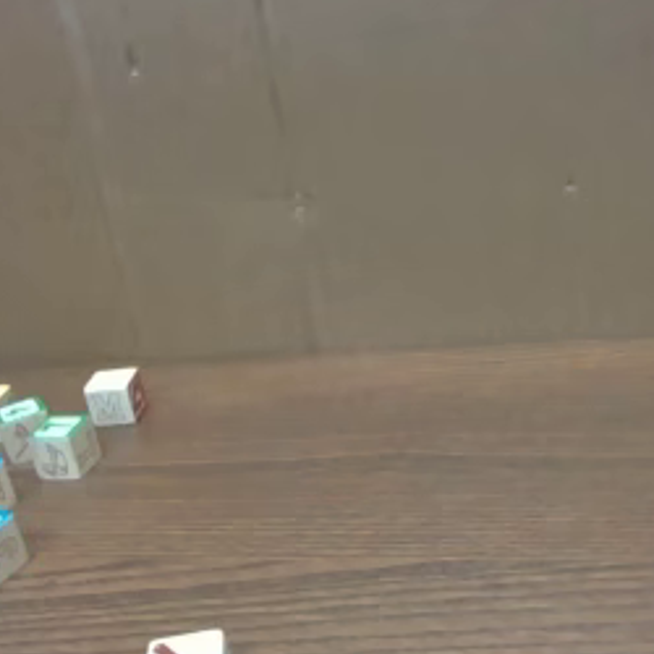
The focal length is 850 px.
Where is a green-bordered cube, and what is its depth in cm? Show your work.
Location: (61, 443)
Edge pixels: (65, 414), (65, 480)
Apparent size = 480 - 414 = 66 px
Actual size ≈ 4.1 cm
Depth = focal length × actual size / apparent size = 850 × 4.1 / 66 = 52.8 cm
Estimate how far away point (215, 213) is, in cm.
62.2
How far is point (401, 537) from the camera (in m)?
0.429
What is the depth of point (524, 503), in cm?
44.3
